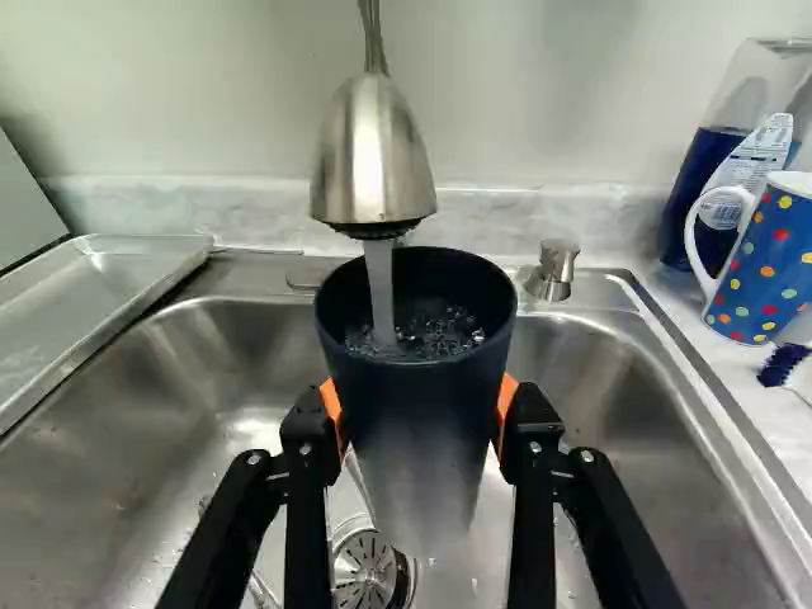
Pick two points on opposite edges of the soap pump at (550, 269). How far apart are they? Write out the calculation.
Real span: about 6.8 cm
Endpoints: (544, 299), (557, 238)
Span in pixels = sqrt((557 - 544)^2 + (299 - 238)^2) = 62 px
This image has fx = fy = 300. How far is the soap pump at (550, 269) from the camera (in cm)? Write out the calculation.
Distance from the camera = focal length * real span / span in pixels = 300 * 6.8 / 62 = 32.9 cm
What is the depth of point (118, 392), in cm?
29.6
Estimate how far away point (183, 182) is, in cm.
41.4
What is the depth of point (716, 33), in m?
0.281
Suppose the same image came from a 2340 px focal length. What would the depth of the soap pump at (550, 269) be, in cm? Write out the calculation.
Distance from the camera = focal length * real span / span in pixels = 2340 * 6.8 / 62 = 256.6 cm
